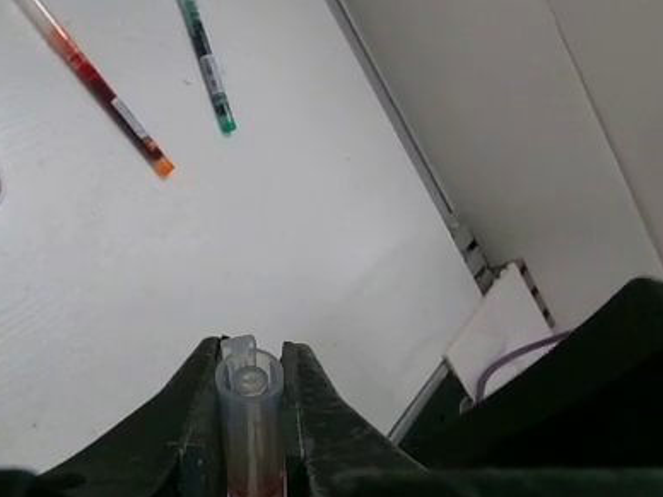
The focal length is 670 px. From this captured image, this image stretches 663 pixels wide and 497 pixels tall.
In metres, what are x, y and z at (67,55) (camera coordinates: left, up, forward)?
(0.165, 0.120, 0.410)

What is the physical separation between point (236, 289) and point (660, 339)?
13.23 inches

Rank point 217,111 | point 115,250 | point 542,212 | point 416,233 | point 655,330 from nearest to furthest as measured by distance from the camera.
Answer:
point 655,330
point 115,250
point 217,111
point 416,233
point 542,212

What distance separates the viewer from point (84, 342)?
0.37 m

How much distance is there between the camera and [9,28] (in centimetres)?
39.1

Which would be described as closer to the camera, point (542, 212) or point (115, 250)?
point (115, 250)

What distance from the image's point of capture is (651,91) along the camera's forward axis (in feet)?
2.03

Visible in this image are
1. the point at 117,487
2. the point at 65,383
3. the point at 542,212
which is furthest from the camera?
the point at 542,212

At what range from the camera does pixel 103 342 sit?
1.232 ft

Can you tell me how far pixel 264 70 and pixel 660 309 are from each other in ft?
1.45

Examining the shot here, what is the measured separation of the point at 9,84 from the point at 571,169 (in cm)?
52.3

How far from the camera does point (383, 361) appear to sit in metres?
0.55

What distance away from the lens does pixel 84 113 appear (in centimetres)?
41.2

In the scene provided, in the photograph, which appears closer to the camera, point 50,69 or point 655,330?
point 655,330

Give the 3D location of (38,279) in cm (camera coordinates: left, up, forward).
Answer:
(16.2, -1.7, 35.8)

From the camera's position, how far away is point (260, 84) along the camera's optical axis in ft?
1.77

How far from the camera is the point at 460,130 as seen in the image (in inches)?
28.38

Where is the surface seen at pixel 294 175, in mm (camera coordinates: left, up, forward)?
(30, 58, 538)

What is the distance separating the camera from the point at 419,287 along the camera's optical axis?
0.62m

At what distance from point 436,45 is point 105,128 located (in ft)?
1.29

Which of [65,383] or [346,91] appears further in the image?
[346,91]

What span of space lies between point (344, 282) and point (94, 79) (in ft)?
0.80

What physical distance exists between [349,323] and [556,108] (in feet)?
1.02
